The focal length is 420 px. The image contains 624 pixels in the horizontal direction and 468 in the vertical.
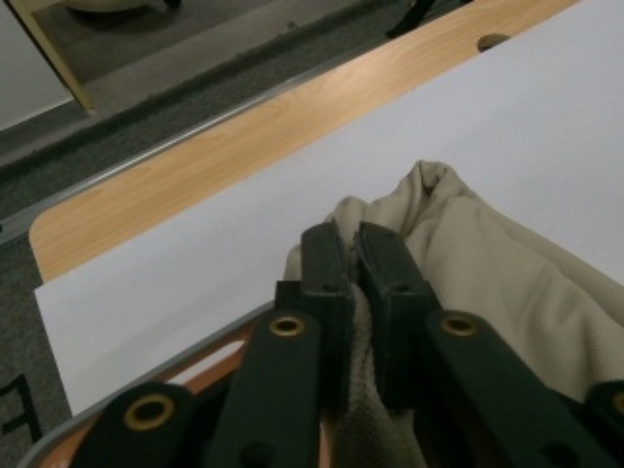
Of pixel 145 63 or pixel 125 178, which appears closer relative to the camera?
pixel 125 178

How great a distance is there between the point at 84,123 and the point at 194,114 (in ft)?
1.095

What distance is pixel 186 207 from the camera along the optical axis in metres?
0.408

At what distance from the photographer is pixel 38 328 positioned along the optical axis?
965 millimetres

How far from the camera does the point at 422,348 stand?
0.072 meters

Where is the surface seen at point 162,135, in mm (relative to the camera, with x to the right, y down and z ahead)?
(-451, -298, 1269)

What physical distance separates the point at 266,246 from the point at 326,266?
0.271m

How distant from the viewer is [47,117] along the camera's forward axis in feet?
4.091

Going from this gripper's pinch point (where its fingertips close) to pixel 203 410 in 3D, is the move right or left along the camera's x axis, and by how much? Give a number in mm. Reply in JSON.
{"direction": "left", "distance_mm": 24}

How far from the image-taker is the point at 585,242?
0.348 metres

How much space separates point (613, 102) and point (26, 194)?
1344 millimetres

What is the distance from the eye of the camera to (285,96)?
1.566 ft

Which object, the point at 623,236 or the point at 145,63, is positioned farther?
the point at 145,63

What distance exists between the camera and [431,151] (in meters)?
0.403

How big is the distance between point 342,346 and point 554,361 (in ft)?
0.240

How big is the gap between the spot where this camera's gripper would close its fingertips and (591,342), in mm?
72

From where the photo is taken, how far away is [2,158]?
1.207 meters

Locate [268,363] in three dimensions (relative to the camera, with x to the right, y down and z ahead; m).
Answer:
(-0.006, 0.019, 0.062)

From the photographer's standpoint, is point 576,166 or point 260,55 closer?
point 576,166

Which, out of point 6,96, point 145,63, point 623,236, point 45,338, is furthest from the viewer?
point 145,63

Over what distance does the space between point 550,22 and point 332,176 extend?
336 millimetres

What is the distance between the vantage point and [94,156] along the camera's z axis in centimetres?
123.8

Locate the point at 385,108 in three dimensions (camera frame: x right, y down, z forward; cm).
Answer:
(7.4, -12.8, 43.3)

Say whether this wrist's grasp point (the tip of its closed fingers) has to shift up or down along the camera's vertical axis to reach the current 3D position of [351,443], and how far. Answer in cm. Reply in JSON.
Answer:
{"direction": "down", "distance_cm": 3.1}

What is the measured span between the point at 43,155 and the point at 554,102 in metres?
1.329

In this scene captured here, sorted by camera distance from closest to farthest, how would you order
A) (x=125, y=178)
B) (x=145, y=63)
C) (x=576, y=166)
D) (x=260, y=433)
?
(x=260, y=433)
(x=576, y=166)
(x=125, y=178)
(x=145, y=63)

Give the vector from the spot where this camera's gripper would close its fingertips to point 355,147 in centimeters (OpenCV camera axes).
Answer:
(3.4, -9.1, 29.5)
